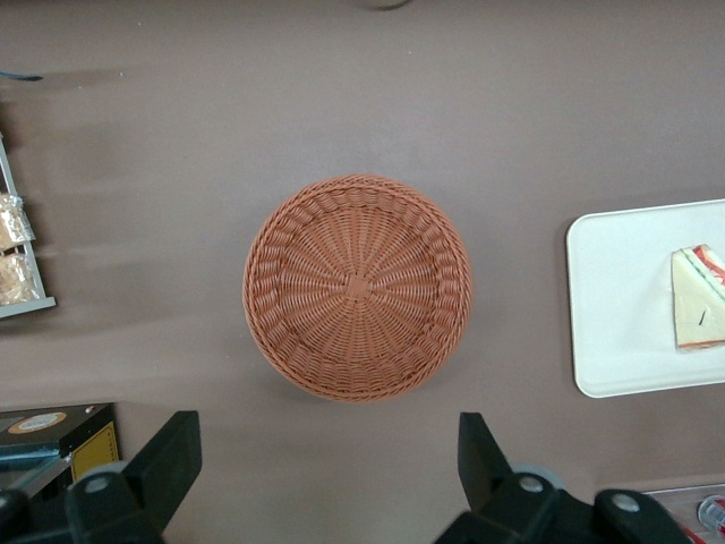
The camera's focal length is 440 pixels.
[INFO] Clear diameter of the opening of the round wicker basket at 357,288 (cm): 27.5
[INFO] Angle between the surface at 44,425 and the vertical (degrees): 0
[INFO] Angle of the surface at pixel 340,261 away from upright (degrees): 87
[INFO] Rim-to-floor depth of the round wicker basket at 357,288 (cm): 4.7
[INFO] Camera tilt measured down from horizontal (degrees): 85
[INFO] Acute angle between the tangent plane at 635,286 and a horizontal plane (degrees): 0
